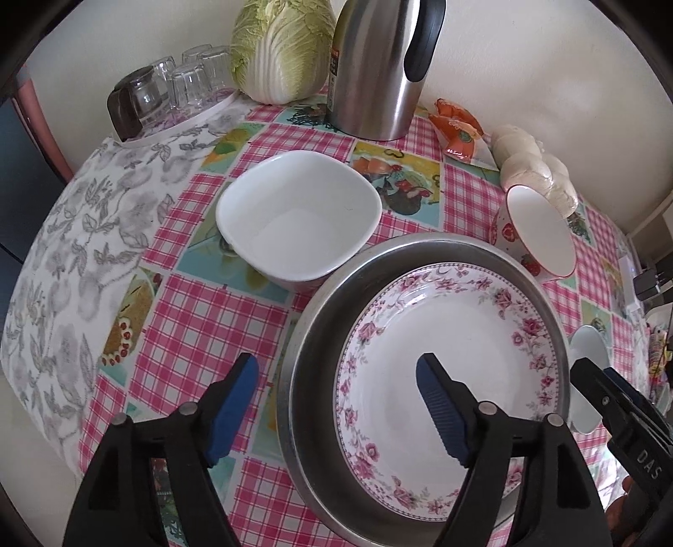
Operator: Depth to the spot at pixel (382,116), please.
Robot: 27.4 centimetres
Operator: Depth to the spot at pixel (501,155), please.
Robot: 28.8 centimetres
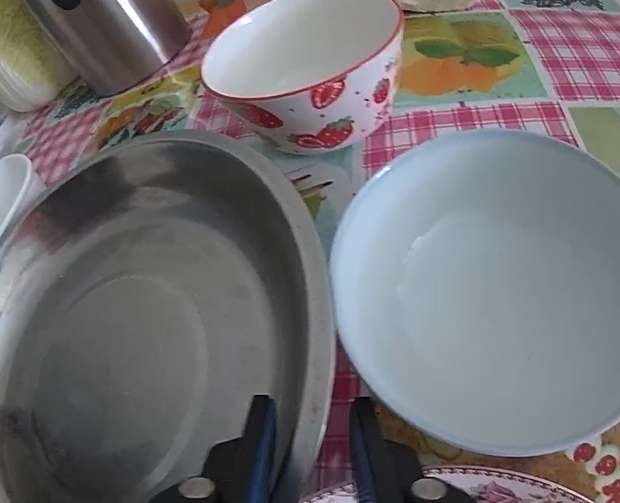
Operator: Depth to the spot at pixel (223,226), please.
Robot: 18.8 centimetres
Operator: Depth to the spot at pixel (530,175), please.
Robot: 14.3 centimetres
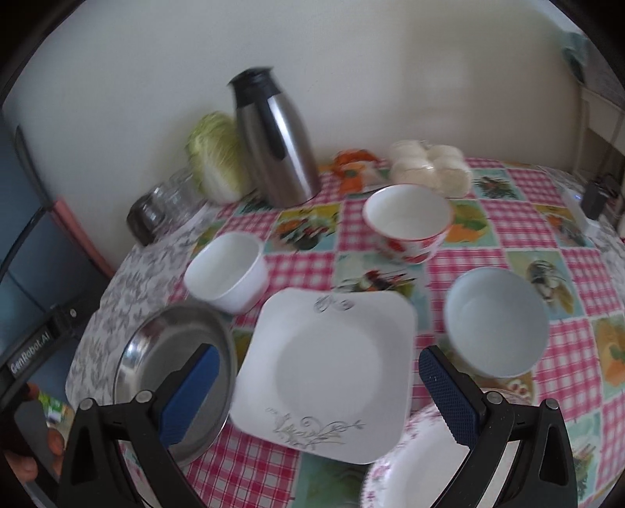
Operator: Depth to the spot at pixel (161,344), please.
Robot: 30.7 centimetres
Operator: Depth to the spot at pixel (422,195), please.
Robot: 29.5 centimetres
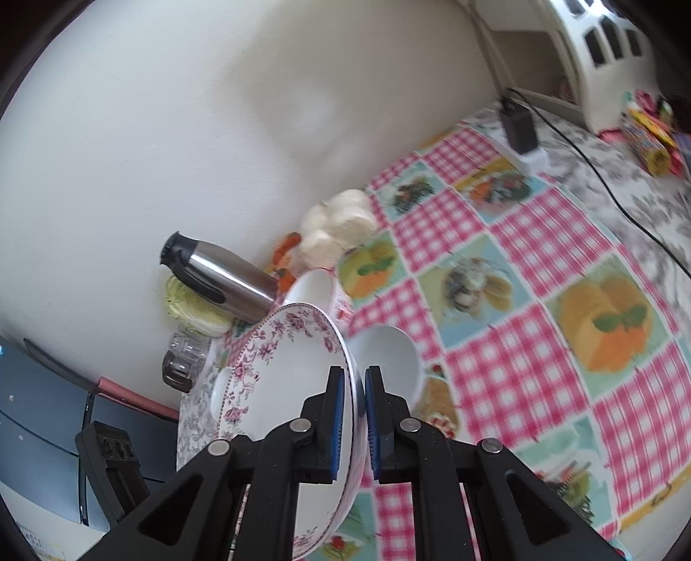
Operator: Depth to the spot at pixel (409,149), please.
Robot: 52.8 centimetres
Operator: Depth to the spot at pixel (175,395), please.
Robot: 129.3 centimetres
